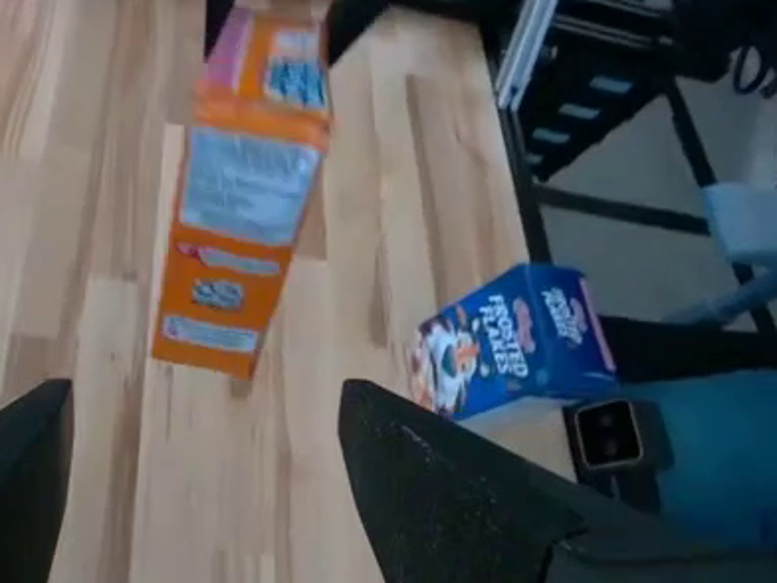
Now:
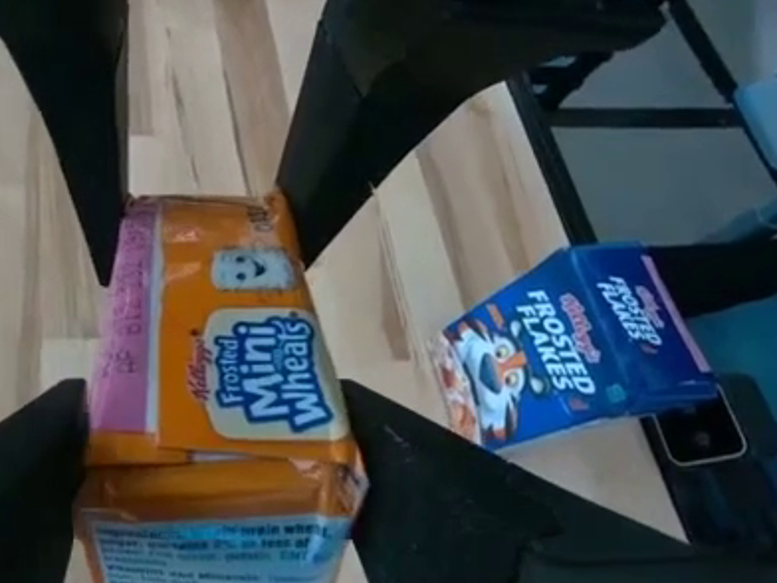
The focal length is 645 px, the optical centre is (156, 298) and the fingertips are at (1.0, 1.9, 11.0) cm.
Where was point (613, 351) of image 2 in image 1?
[545, 344]
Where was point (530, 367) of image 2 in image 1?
[481, 356]
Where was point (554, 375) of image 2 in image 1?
[499, 362]
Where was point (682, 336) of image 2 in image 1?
[599, 340]
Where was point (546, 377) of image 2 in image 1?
[492, 364]
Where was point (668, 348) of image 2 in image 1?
[586, 347]
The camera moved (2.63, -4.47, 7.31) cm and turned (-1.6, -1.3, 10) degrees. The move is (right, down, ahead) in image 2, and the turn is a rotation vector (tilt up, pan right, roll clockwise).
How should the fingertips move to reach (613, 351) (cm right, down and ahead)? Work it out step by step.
Match in image 1: (545, 344)
Lens distortion: small
Corrected for the turn = (545, 344) rotated by (1.6, 1.3, -10) degrees = (566, 256)
Shift in y = 256 - 351 = -95 px
Pixels from centre = 256 - 298 = -42 px
Depth = (focal length × move down - pixels from centre × move ahead) / shift = (645 × (-4.47) - (-42) × 7.31) / (-95) = (-2883.15 - (-307.02)) / (-95) = -2576.13 / (-95) = 27.1 cm
Right of the camera ≈ 19.5 cm
Down from the camera ≈ 2.3 cm
From the fingertips = (right, down, depth) - fingertips = (19.5, 2.3, 27.1) - (1.0, 1.9, 11.0) = (18.5, 0.4, 16.1) cm
Would the fingertips close on that exact spot? no
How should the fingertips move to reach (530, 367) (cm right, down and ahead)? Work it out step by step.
Match in image 1: (481, 356)
Lens distortion: small
Corrected for the turn = (481, 356) rotated by (1.6, 1.3, -10) degrees = (503, 279)
Shift in y = 279 - 367 = -88 px
Pixels from centre = 279 - 298 = -19 px
Depth = (focal length × move down - pixels from centre × move ahead) / shift = (645 × (-4.47) - (-19) × 7.31) / (-88) = (-2883.15 - (-138.89)) / (-88) = -2744.26 / (-88) = 31.2 cm
Right of the camera ≈ 18.3 cm
Down from the camera ≈ 3.4 cm
From the fingertips = (right, down, depth) - fingertips = (18.3, 3.4, 31.2) - (1.0, 1.9, 11.0) = (17.3, 1.5, 20.2) cm
Would the fingertips close on that exact spot? no
